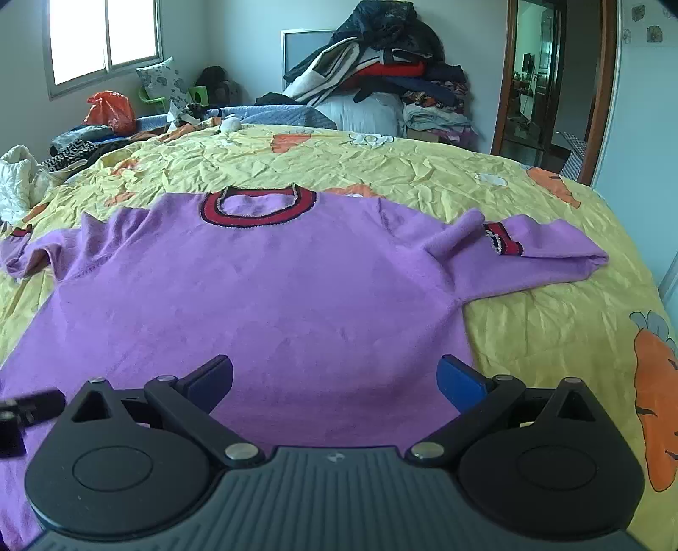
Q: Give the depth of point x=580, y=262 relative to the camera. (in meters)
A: approximately 0.31 m
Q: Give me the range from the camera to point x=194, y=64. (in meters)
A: approximately 2.24 m
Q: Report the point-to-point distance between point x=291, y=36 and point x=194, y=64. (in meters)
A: approximately 0.99 m
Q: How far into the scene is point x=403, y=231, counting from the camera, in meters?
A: approximately 0.35 m
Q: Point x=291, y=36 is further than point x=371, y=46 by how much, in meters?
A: approximately 0.48 m
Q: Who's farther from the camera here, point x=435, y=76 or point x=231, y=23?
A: point x=231, y=23
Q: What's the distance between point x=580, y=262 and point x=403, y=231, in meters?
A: approximately 0.23 m
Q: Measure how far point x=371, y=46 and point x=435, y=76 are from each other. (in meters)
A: approximately 0.45 m
